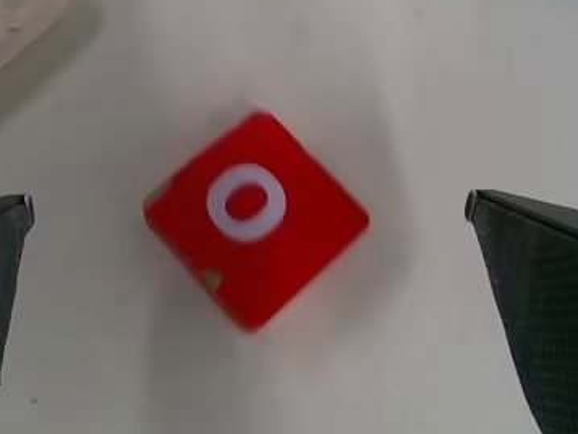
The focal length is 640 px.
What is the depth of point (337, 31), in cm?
15.2
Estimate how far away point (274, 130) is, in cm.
13.3
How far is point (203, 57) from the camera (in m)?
0.150
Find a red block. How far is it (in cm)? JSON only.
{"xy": [255, 216], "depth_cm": 12.4}
